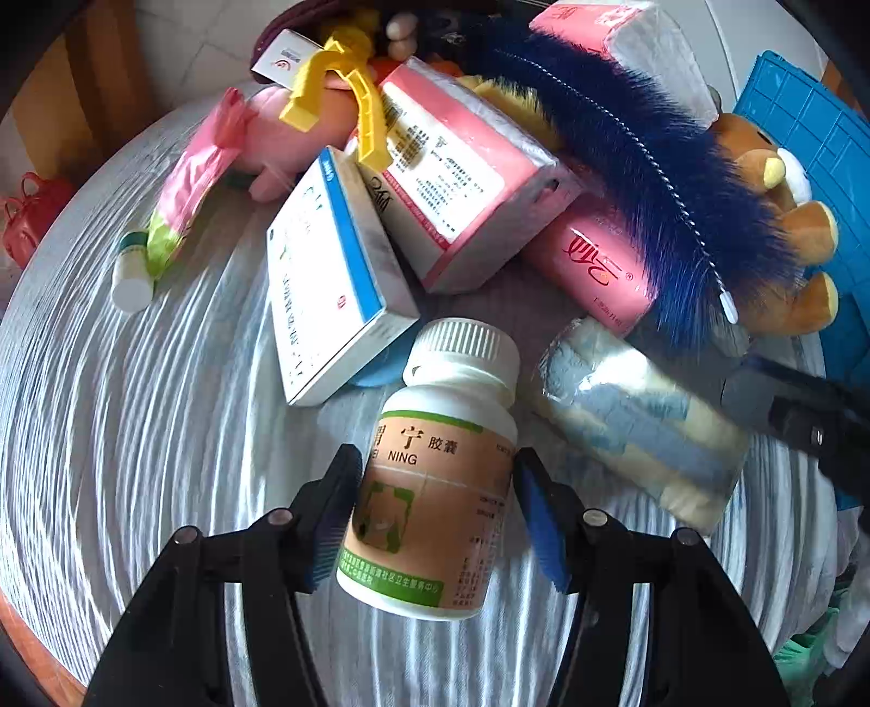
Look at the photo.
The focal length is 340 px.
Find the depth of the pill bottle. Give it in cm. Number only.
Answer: 9.4
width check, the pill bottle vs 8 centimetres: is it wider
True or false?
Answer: False
